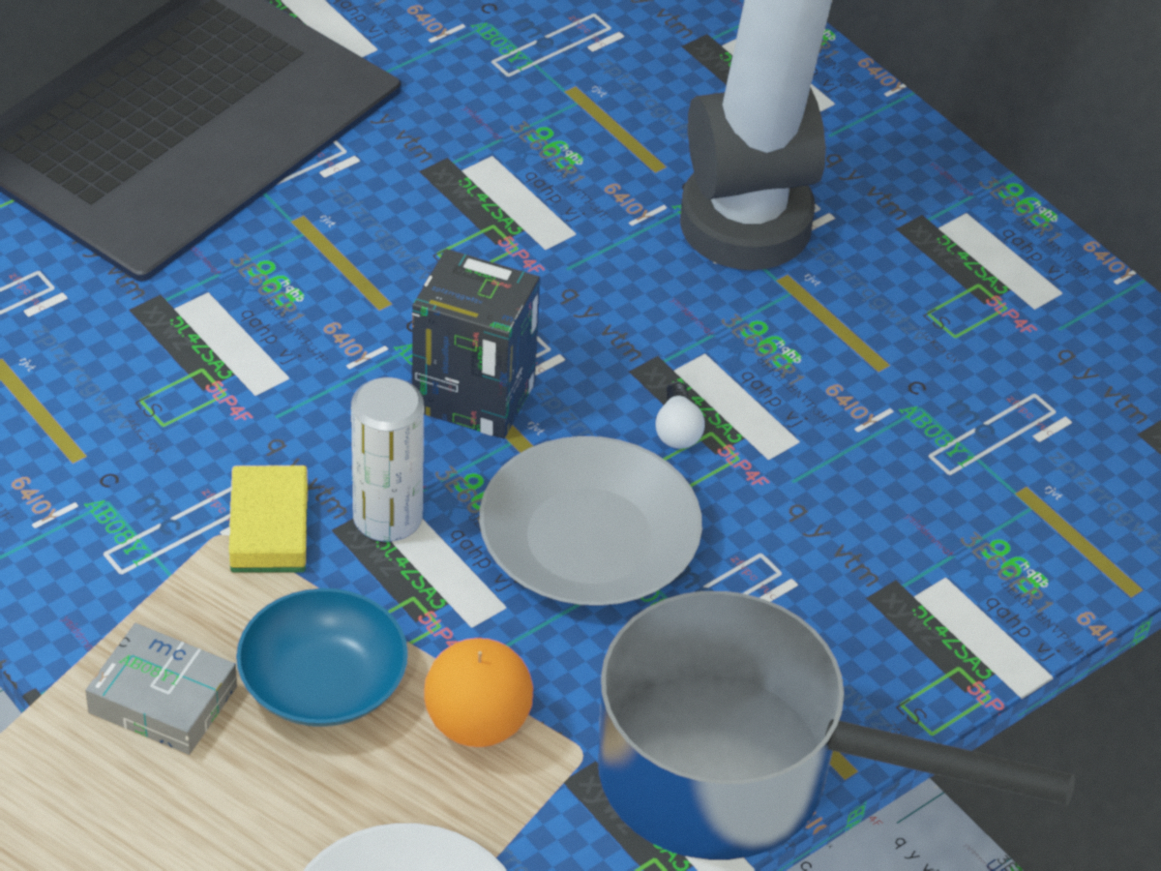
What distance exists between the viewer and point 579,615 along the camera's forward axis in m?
2.234

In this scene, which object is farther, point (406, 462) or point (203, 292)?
point (203, 292)

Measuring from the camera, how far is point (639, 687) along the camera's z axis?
2176mm

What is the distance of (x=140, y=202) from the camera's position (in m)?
2.499

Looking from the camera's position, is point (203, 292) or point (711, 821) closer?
point (711, 821)

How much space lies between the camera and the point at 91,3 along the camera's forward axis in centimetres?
260.6

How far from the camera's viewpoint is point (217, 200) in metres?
2.505

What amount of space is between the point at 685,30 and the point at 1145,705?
2.505 ft

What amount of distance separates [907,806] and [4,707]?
971 mm

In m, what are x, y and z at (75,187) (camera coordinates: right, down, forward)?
(-0.426, -0.209, 2.506)

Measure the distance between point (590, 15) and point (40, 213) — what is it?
1.801ft

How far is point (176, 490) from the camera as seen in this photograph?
2301mm

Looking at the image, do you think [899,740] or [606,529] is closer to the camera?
[899,740]

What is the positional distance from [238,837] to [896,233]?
81.6 centimetres

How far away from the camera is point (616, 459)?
7.614ft

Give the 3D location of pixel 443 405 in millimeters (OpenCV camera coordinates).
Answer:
(-108, -23, 2349)

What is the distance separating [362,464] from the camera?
7.267 ft
